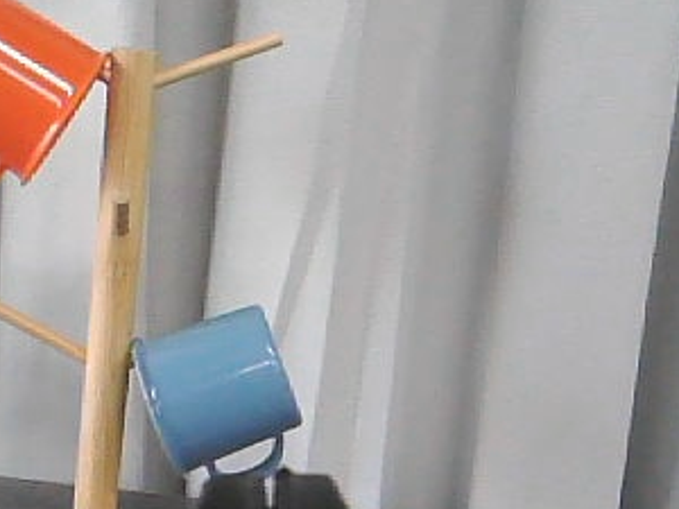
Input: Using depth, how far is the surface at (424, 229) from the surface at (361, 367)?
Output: 9.7 cm
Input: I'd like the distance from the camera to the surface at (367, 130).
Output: 65.8 cm
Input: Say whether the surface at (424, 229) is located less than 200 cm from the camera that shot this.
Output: yes
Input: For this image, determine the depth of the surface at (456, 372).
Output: 72.3 cm
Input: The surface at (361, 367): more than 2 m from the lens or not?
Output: no
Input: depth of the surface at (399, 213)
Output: 68.1 cm
